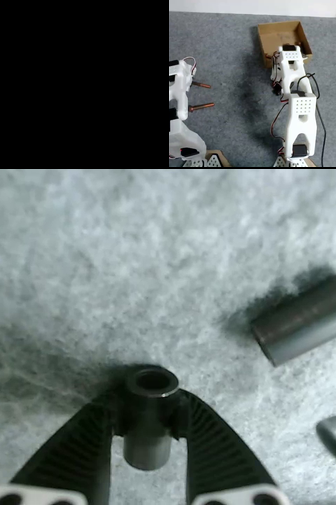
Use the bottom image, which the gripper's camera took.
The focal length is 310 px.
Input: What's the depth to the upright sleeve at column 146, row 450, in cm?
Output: 10.8 cm
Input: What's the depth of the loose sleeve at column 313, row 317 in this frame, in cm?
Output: 9.4 cm
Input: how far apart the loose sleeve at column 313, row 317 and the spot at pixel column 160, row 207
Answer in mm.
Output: 55 mm
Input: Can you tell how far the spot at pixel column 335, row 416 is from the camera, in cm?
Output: 15.6 cm
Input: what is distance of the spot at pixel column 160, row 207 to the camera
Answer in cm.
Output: 7.8 cm
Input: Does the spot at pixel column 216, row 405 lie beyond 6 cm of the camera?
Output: yes
